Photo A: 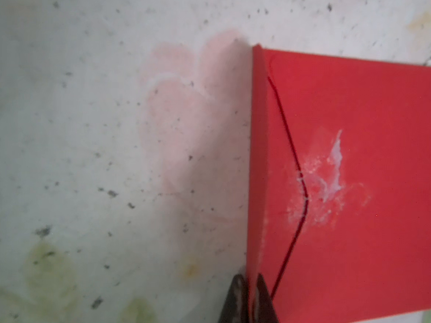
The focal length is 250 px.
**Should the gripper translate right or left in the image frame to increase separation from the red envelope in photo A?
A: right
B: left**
B

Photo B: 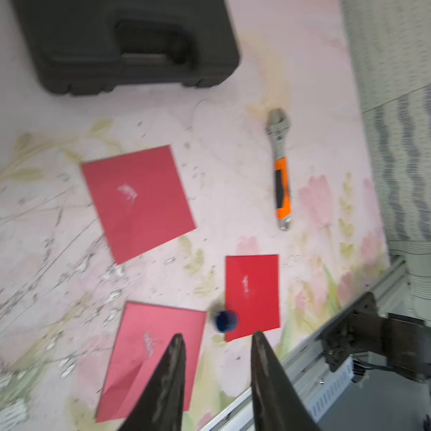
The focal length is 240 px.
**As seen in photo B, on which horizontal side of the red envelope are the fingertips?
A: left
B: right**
B

